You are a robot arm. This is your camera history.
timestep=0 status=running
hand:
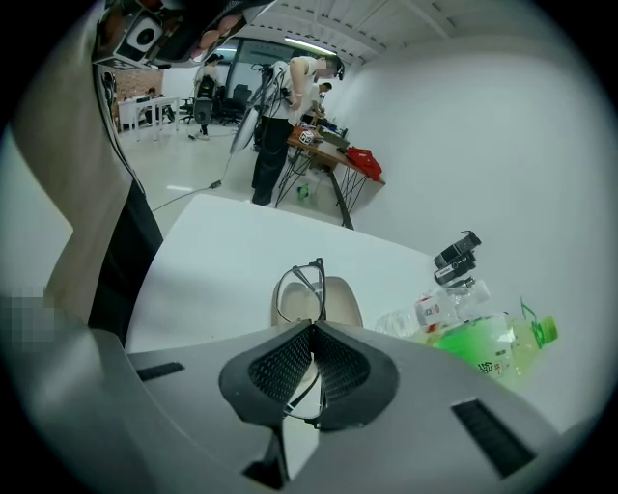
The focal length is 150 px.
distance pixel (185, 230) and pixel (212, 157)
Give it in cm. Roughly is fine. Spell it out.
Two hundred twenty-three centimetres
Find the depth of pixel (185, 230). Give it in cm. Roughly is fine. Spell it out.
Twenty-five centimetres
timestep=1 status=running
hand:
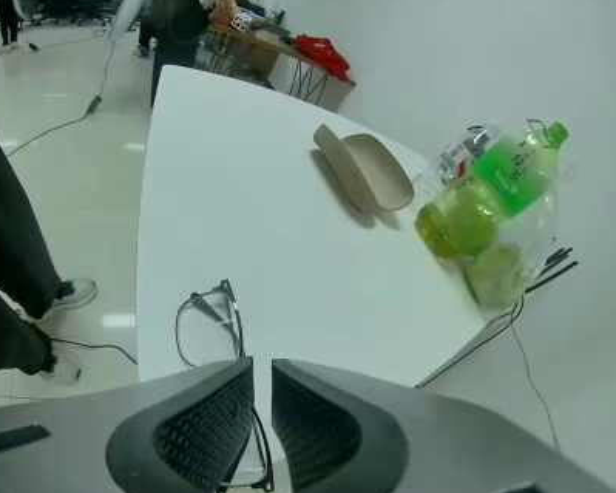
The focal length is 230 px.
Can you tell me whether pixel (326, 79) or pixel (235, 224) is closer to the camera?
Pixel (235, 224)
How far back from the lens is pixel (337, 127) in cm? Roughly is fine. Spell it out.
Fifty-four centimetres
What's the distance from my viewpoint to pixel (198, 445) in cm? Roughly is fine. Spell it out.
Six centimetres
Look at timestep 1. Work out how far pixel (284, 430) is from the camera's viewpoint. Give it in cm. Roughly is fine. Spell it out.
Nine centimetres
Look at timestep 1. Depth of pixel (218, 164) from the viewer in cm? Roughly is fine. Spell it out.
Twenty-five centimetres
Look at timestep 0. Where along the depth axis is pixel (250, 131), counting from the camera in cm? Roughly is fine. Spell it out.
Ninety-one centimetres
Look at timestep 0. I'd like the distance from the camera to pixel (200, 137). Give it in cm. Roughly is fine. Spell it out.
One hundred eighty-seven centimetres
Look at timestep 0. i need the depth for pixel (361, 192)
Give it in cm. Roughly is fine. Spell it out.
One hundred sixty-six centimetres
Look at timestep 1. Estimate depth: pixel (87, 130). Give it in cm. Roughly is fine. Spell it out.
Ninety-three centimetres
